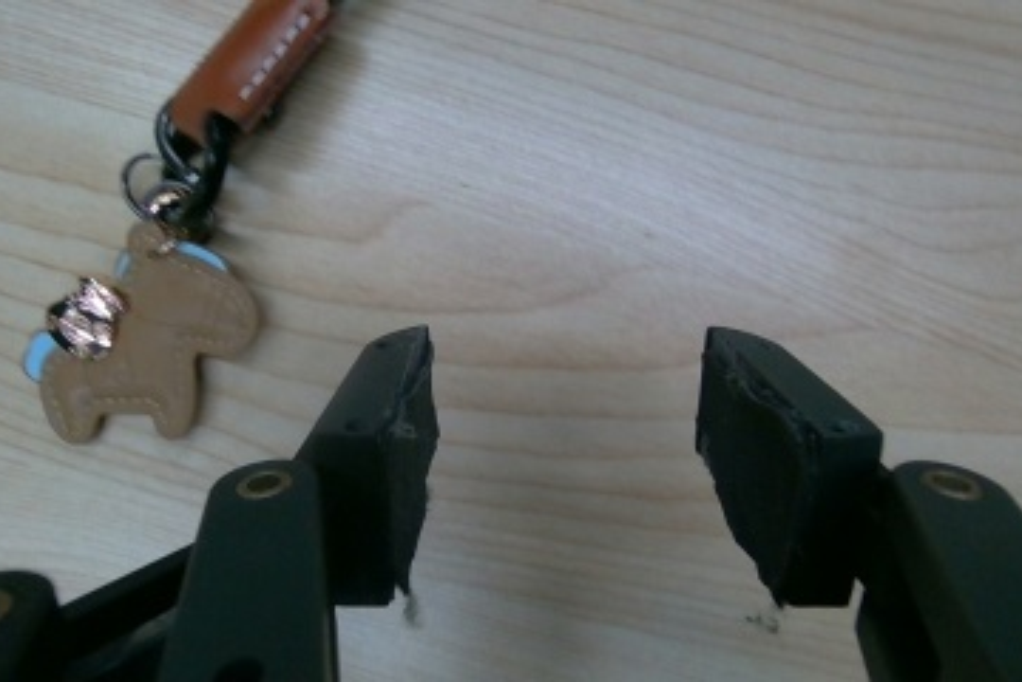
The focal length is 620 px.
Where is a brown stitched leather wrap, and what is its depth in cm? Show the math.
Position in the image: (245, 72)
Edge pixels: (219, 40), (281, 89)
Size in the image = √((281 − 219)² + (89 − 40)²) = 79 px
Physical size ≈ 1.5 cm
Depth = focal length × physical size / size in the image = 620 × 1.5 / 79 = 11.8 cm
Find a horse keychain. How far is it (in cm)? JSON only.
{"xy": [123, 339], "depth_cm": 13.7}
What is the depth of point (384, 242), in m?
0.14
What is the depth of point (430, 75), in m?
0.14
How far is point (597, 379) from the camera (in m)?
0.14
